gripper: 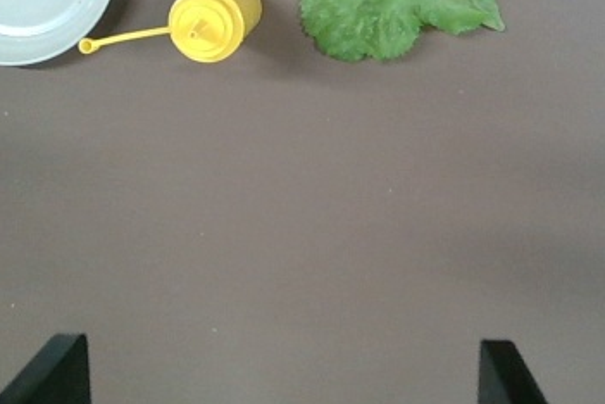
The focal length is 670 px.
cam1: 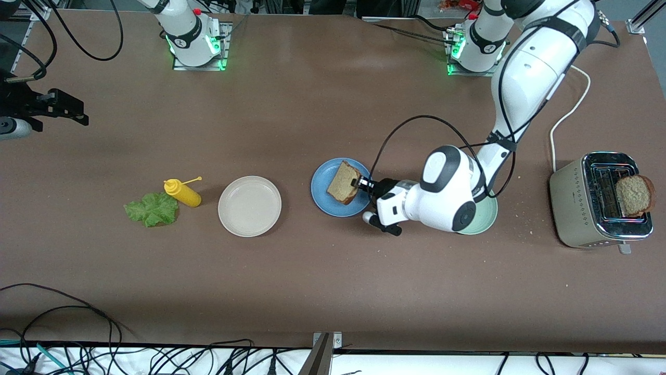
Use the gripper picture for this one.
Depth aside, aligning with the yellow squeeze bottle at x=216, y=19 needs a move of six centimetres to the left and nine centimetres up.
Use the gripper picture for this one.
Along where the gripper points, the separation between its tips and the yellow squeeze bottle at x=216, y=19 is twenty-six centimetres.
